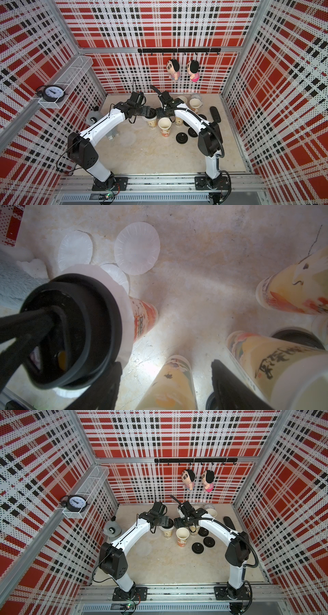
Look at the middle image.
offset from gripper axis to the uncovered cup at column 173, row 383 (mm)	10 right; 58 down
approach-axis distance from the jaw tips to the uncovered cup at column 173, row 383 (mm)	27
